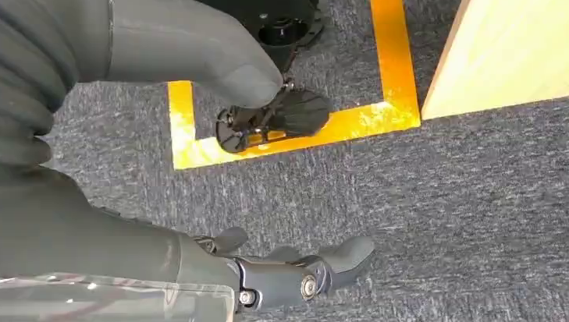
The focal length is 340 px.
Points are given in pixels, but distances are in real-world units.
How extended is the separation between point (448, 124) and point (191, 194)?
55.5 centimetres

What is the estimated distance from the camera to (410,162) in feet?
2.122

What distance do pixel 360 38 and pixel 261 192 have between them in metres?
0.382

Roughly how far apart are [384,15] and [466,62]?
338mm

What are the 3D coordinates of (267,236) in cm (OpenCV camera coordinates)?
(-3.6, 15.8, 70.4)

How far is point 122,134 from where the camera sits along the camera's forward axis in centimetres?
83.6

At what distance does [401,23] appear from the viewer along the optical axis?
2.239 feet

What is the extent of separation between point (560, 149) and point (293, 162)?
1.576 feet

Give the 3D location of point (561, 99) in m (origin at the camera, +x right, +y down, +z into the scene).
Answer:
(0.490, -0.109, 0.594)

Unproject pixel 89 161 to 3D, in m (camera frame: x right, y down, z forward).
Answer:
(-0.496, 0.000, 0.852)

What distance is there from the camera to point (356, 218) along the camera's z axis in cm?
66.1

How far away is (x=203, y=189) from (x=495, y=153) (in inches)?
23.19

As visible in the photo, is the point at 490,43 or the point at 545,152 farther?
the point at 545,152

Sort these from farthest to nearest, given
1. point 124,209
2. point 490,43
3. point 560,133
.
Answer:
point 124,209
point 560,133
point 490,43

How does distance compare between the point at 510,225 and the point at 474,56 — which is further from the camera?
the point at 510,225

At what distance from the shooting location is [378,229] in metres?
0.648

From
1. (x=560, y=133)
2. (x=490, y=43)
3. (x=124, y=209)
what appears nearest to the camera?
(x=490, y=43)

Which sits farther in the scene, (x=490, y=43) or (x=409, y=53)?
(x=409, y=53)

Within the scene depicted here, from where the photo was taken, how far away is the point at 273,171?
2.354 ft

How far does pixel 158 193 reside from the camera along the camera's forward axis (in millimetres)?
788

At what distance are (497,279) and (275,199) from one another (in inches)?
16.98

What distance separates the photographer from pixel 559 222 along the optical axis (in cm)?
57.5

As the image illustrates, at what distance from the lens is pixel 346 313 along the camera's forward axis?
2.113ft
